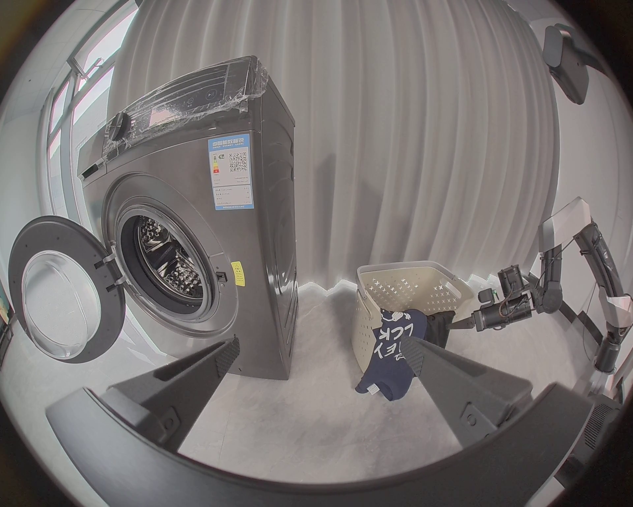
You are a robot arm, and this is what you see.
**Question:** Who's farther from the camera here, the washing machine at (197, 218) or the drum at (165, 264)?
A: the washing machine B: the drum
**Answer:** B

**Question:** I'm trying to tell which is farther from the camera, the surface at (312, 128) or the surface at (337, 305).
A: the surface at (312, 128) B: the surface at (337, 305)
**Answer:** B

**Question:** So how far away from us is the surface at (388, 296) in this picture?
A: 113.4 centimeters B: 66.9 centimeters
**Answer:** B

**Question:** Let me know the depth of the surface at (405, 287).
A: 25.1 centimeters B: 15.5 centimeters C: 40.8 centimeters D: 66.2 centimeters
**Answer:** D

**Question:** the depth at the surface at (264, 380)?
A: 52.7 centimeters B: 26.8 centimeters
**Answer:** A

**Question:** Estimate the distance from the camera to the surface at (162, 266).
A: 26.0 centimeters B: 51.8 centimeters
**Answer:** B

